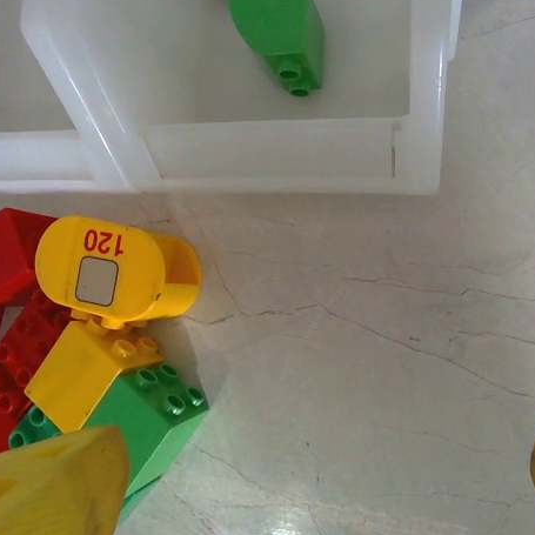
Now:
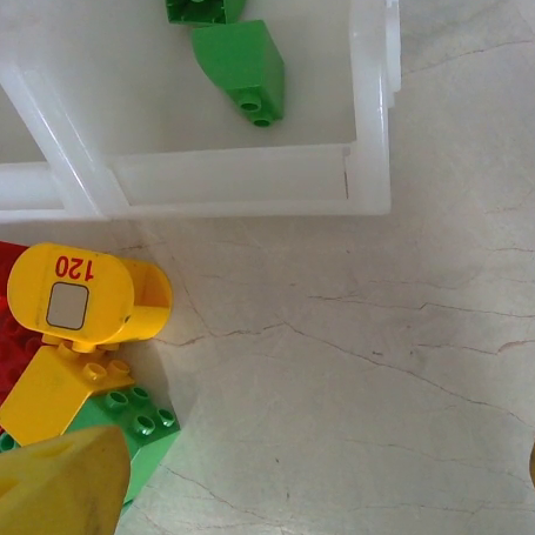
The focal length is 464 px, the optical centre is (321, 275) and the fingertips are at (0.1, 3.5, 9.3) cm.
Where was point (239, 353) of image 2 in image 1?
[270, 334]
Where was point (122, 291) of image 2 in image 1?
[153, 267]
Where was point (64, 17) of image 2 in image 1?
out of view
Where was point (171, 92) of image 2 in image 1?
[203, 57]
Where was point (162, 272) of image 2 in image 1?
[192, 247]
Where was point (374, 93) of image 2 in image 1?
[433, 62]
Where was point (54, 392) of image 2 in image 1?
[84, 368]
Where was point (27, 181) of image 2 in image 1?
[55, 150]
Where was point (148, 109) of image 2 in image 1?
[180, 76]
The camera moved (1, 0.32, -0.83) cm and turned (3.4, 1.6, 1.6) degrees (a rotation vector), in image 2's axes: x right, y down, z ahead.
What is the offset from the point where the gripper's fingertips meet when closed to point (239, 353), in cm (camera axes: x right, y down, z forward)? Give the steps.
Same point in image 1: (270, 334)
Lens distortion: small
With the camera's turn undone = (270, 334) rotated by (-3.4, -1.6, -1.6) degrees = (258, 364)
Parallax in x = 258 - 239 = 19 px
Pixels from centre = 258 - 321 = -63 px
Depth = (focal length * move right - pixels from centre * move ahead) / parallax = (464 * 1 - (-63) * (-0.83)) / 19 = (464 - 52.29) / 19 = 411.71 / 19 = 21.7 cm
Right of the camera = (x - centre x) * depth / focal length = (239 - 321) * 21.7 / 464 = -3.8 cm
Down from the camera = (y - centre y) * depth / focal length = (353 - 275) * 21.7 / 464 = 3.6 cm
Offset = (right, down, depth) - fingertips = (-3.8, 3.6, 21.7) - (0.1, 3.5, 9.3) = (-3.9, 0.1, 12.4) cm
Between the fingers? no
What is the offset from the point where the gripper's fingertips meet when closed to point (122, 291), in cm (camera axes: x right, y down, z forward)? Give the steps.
Same point in image 1: (153, 267)
Lens distortion: small
With the camera's turn undone = (153, 267) rotated by (-3.4, -1.6, -1.6) degrees = (138, 300)
Parallax in x = 138 - 122 = 16 px
Pixels from centre = 138 - 321 = -183 px
Depth = (focal length * move right - pixels from centre * move ahead) / parallax = (464 * 1 - (-183) * (-0.83)) / 16 = (464 - 151.89) / 16 = 312.11 / 16 = 19.5 cm
Right of the camera = (x - centre x) * depth / focal length = (122 - 321) * 19.5 / 464 = -8.4 cm
Down from the camera = (y - centre y) * depth / focal length = (291 - 275) * 19.5 / 464 = 0.7 cm
Offset = (right, down, depth) - fingertips = (-8.4, 0.7, 19.5) - (0.1, 3.5, 9.3) = (-8.5, -2.8, 10.2) cm
Between the fingers? no
